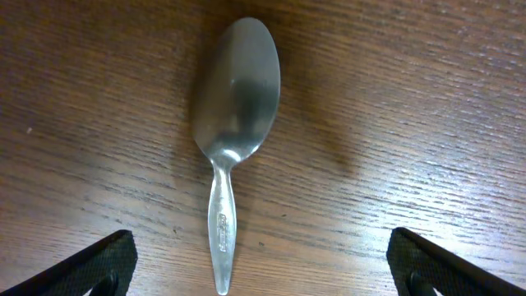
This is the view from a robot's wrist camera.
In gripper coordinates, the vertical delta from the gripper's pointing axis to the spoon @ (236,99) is two inches up.
